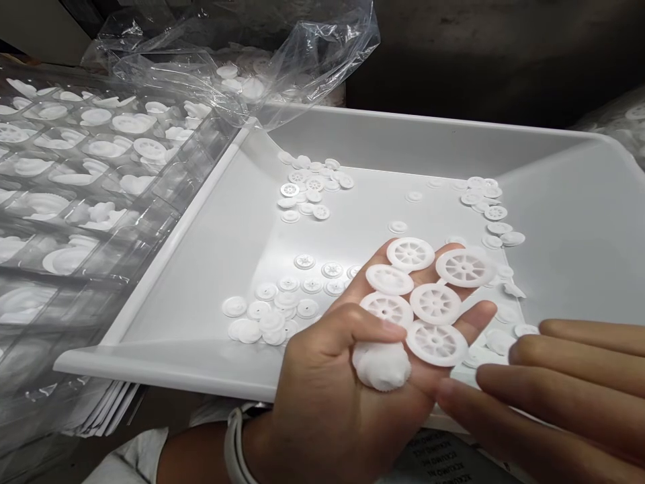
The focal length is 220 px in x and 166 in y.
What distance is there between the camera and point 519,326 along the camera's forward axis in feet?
0.857

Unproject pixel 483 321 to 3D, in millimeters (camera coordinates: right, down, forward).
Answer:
(83, 55, 118)

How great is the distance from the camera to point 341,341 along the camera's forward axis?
90mm

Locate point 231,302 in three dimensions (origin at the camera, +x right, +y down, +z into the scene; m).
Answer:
(-0.099, 0.086, 0.227)

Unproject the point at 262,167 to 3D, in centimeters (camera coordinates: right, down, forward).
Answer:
(-8.7, -14.3, 30.5)

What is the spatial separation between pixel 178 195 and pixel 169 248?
0.077m

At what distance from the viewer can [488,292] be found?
27.8 cm

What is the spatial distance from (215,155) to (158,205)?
0.352 ft

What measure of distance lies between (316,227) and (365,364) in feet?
0.756

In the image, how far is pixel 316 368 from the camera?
0.280 ft

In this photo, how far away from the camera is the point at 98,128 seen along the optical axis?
220 millimetres

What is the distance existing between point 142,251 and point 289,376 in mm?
210

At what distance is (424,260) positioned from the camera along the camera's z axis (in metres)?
0.137

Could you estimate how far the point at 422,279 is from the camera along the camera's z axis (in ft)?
0.437

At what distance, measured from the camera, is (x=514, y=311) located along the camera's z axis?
0.896 ft

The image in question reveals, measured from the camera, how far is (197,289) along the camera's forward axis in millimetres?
204
